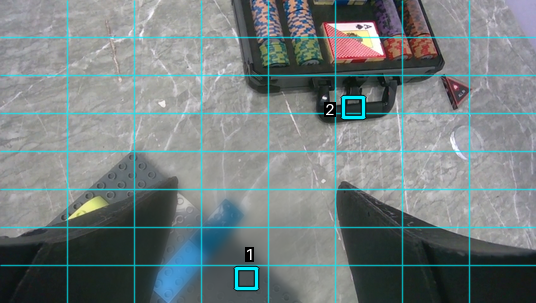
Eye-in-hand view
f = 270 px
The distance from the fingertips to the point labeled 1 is 22.8 cm.
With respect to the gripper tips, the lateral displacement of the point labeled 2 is 13.8 cm to the right.
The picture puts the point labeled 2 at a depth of 42.3 cm.
